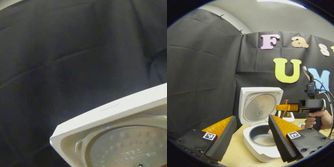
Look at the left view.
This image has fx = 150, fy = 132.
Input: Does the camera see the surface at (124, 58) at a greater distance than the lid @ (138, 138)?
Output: Yep.
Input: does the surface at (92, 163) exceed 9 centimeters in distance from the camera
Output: Yep.
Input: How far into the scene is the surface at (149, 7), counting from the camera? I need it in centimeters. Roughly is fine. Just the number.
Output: 64
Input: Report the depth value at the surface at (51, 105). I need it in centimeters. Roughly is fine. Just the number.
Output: 91
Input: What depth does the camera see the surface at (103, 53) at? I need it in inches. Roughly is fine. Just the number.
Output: 35
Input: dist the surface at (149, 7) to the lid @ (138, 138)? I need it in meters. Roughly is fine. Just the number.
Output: 0.75
